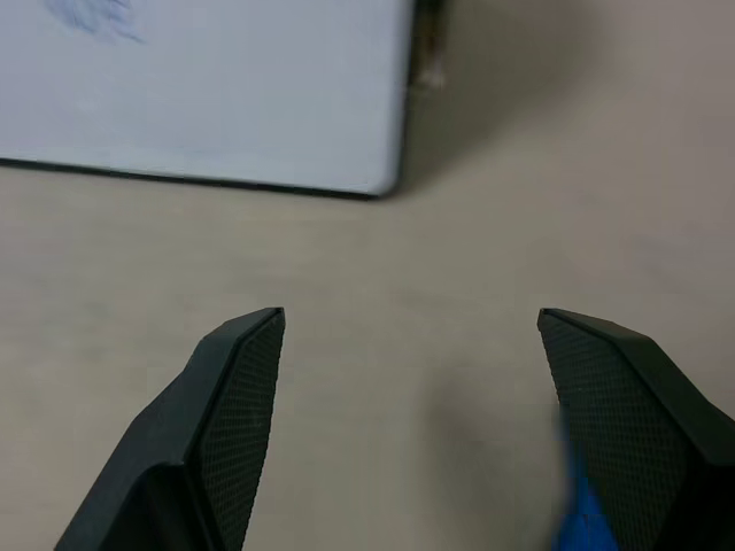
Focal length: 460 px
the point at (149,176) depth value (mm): 218
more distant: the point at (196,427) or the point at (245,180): point at (245,180)
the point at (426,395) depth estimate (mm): 156
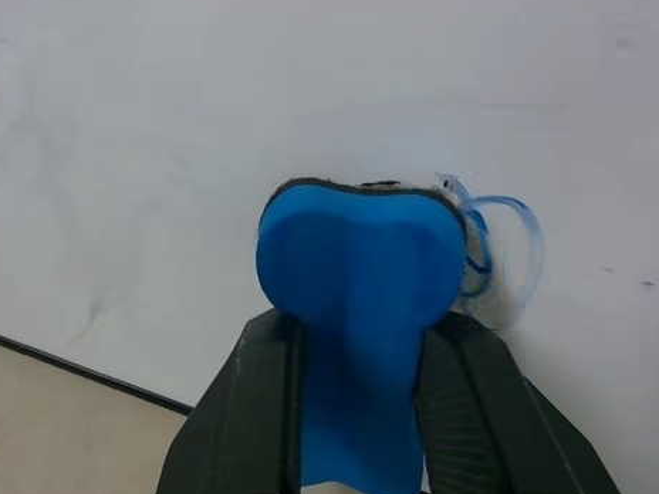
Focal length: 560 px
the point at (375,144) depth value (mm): 90
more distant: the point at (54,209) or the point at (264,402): point at (54,209)
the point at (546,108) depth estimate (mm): 82
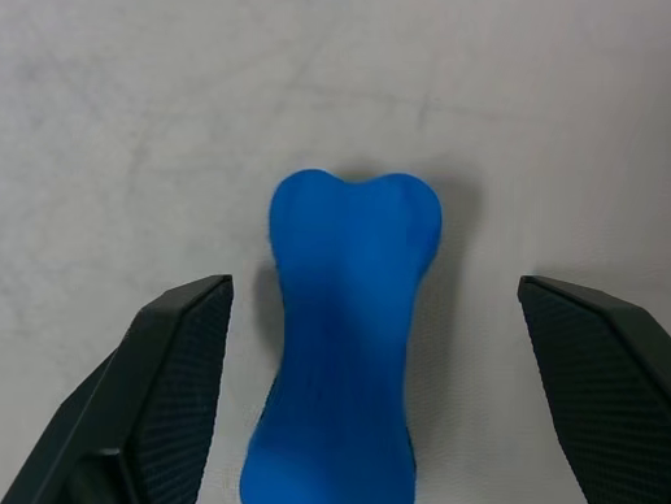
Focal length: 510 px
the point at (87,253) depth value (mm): 119
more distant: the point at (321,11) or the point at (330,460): point at (321,11)
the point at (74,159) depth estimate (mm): 121
